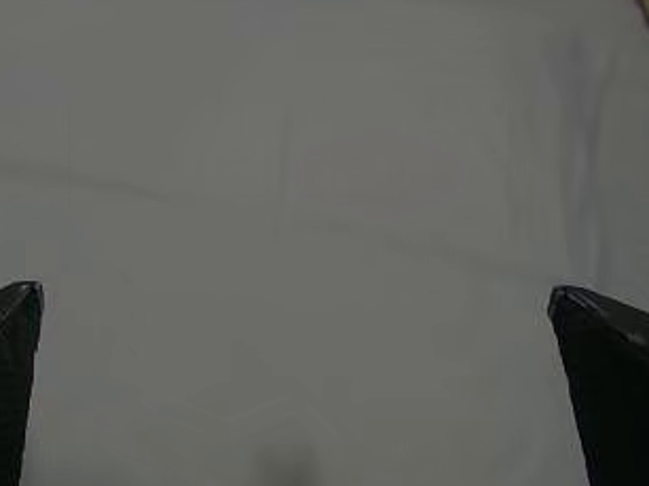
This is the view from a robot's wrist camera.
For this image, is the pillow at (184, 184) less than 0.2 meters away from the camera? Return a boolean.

False

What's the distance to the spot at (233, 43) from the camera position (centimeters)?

That's 37.0 centimeters.

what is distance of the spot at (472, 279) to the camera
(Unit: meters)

It's 0.322 meters away.

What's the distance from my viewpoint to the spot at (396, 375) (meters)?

About 0.288 meters from the camera.

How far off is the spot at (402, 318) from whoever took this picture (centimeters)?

About 30.3 centimeters.

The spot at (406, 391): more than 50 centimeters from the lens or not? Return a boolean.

False

